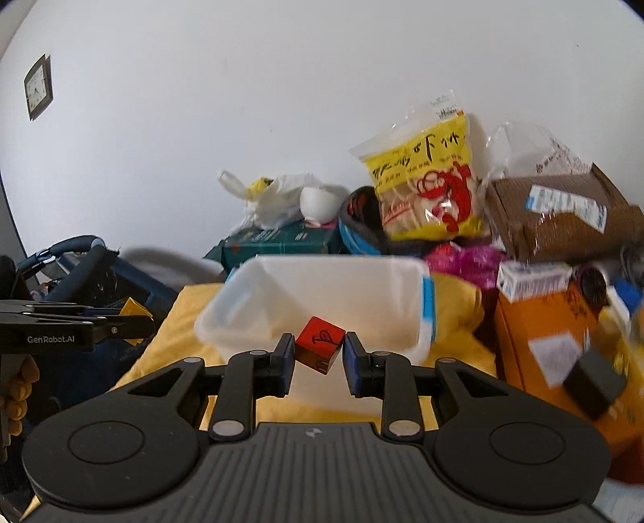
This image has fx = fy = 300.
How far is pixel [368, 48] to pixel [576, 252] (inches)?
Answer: Approximately 22.6 inches.
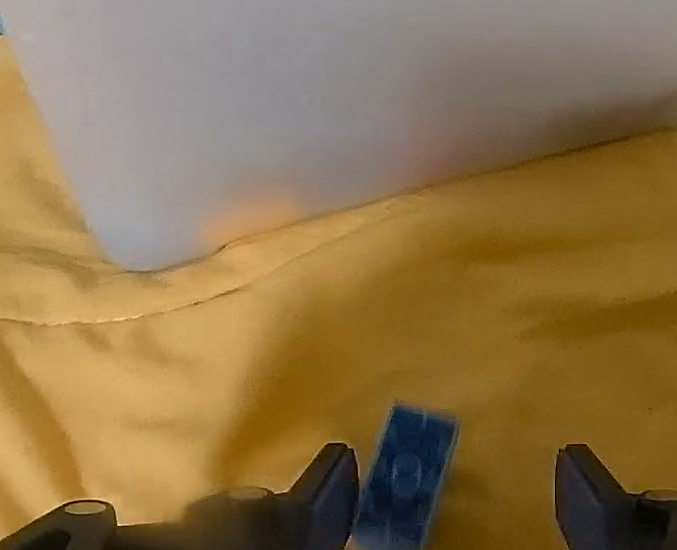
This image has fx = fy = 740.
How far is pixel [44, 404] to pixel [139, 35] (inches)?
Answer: Approximately 3.8 inches.
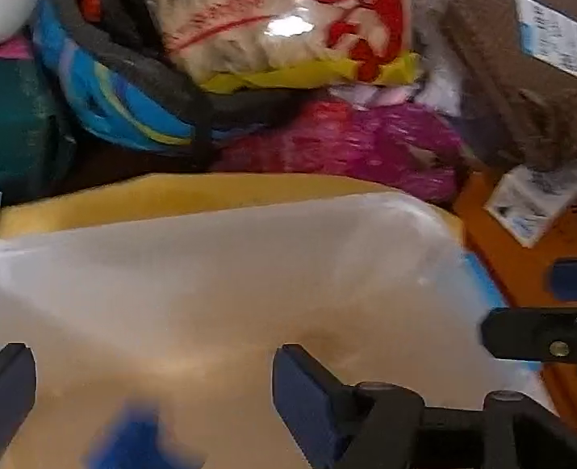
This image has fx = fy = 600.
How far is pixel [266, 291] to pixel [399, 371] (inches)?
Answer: Approximately 4.2 inches.
